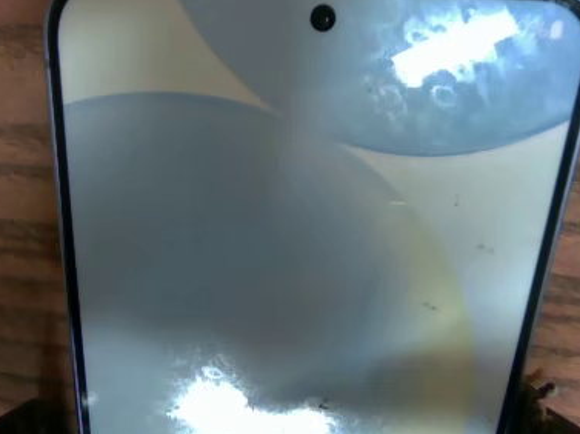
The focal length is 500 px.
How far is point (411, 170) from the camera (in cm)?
7.3
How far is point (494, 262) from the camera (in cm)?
7.7
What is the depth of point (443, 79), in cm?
6.8
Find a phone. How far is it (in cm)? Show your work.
Position in the image: (319, 125)
Opposite edges: (63, 249), (551, 249)
Apparent size = 551 - 63 = 488 px
True size ≈ 7.6 cm
Depth = focal length × true size / apparent size = 500 × 7.6 / 488 = 7.8 cm
